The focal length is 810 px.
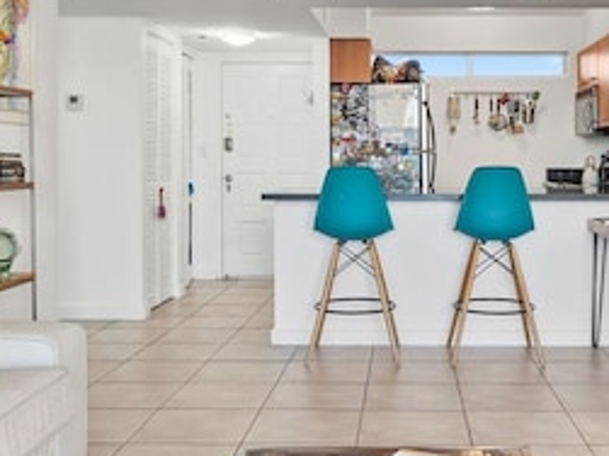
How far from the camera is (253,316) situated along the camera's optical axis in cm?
589

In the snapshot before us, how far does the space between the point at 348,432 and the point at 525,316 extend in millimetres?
1583

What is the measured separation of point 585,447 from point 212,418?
159 centimetres

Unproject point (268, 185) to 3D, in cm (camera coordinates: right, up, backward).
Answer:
(-31, 40, -751)

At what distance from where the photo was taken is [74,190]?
19.2 feet

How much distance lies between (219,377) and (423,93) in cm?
335

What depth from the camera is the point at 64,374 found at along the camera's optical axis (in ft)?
8.70

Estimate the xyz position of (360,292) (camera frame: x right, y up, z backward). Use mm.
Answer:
(353, -385, -4900)

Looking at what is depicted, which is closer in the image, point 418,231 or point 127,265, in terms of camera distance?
point 418,231

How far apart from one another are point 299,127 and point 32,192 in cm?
364

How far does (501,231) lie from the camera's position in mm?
4319

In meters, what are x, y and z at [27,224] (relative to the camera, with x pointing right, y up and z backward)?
(-1.45, 0.03, -4.49)

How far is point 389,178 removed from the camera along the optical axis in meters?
6.83

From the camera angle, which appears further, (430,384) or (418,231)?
(418,231)

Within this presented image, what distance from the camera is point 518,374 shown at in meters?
4.16

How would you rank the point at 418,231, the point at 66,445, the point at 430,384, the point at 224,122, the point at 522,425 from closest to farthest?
the point at 66,445
the point at 522,425
the point at 430,384
the point at 418,231
the point at 224,122

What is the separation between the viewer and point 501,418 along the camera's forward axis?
348 centimetres

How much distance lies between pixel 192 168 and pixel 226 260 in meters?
0.93

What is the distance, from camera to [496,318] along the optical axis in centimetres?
482

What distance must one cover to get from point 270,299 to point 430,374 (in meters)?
2.57

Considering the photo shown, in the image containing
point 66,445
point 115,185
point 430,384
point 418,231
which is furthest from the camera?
point 115,185

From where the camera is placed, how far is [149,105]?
5.95m

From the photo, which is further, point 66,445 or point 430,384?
point 430,384
